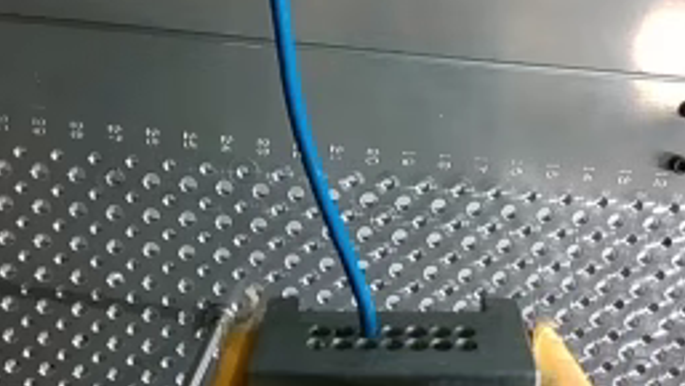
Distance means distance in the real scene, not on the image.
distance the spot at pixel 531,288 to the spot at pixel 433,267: 59 mm.
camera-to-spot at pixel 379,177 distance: 444 mm.
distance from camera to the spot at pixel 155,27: 429 mm.
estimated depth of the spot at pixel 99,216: 455 mm.
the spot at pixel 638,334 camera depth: 462 mm.
